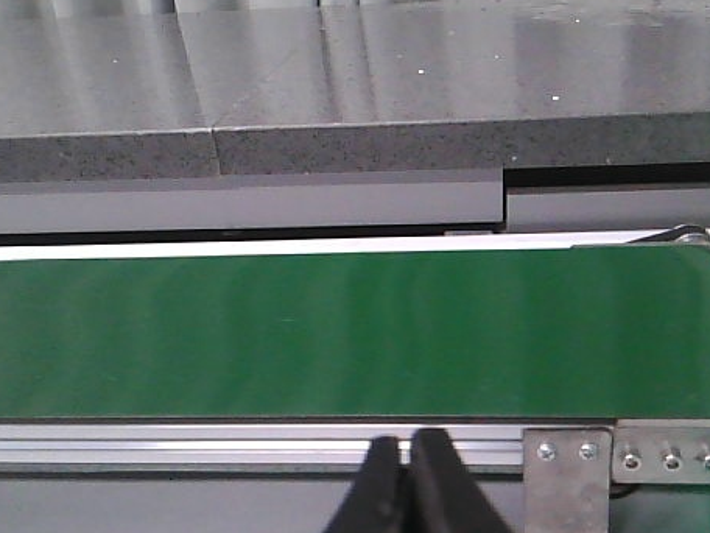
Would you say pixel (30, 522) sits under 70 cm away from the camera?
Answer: Yep.
